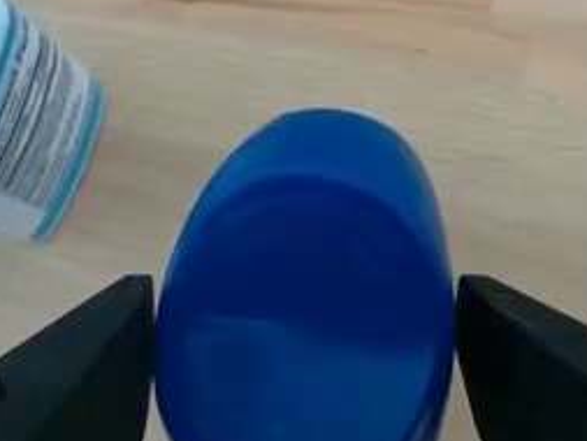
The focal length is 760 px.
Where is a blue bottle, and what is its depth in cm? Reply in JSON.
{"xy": [305, 340], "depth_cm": 9.0}
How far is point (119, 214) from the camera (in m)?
0.357
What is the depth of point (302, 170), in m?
0.096
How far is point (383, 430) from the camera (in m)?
0.089
